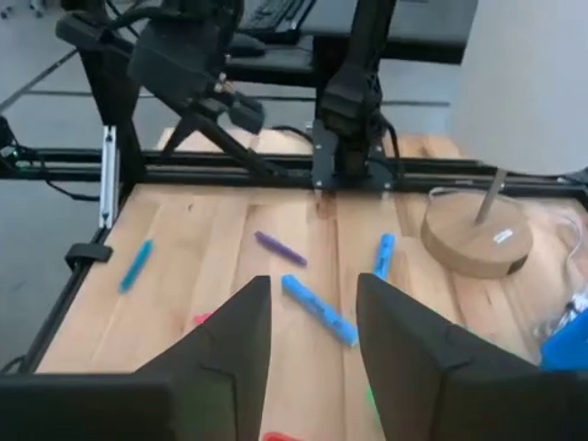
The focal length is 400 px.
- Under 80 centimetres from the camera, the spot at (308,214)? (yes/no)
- yes
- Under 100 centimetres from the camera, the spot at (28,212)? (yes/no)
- no
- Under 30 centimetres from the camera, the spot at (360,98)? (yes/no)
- no
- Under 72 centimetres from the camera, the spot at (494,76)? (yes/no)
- yes
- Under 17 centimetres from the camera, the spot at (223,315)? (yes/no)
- yes
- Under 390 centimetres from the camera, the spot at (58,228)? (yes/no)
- yes
